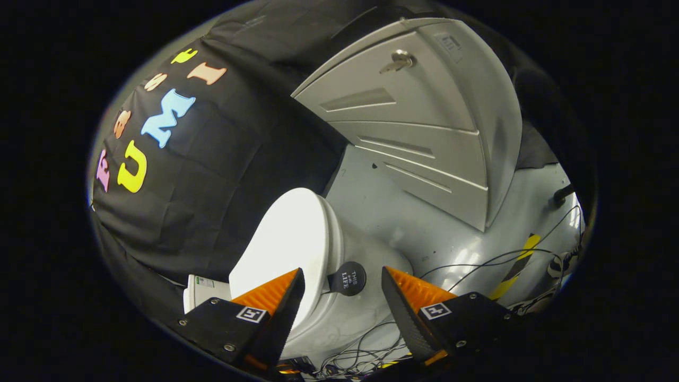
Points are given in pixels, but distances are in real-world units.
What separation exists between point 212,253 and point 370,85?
1.140m

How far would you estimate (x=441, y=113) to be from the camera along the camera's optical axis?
0.384ft

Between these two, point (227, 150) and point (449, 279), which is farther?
point (227, 150)

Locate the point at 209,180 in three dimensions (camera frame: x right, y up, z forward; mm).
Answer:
(-717, 110, 718)

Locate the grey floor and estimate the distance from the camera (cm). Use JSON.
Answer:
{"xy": [392, 211], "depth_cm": 62.6}

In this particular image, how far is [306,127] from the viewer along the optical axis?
1000 mm

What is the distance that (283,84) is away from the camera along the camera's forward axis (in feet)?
2.653

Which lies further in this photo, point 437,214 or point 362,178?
point 362,178

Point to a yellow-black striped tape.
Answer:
[517, 267]

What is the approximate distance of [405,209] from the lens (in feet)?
1.958

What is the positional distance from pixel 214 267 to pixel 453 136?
1233 millimetres

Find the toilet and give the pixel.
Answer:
[339,313]

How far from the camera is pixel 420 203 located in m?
0.567

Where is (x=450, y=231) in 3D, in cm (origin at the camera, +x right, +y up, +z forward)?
(32.5, -11.7, 45.2)

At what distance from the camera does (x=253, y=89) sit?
2.406 ft

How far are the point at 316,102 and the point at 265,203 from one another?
798 millimetres

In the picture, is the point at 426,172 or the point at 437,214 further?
the point at 437,214

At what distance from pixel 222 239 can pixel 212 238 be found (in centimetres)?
6.6

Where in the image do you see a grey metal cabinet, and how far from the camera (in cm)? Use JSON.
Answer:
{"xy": [424, 127], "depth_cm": 15.9}

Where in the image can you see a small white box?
(204, 291)

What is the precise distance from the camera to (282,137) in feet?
3.024

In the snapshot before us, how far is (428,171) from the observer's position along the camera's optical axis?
0.866ft
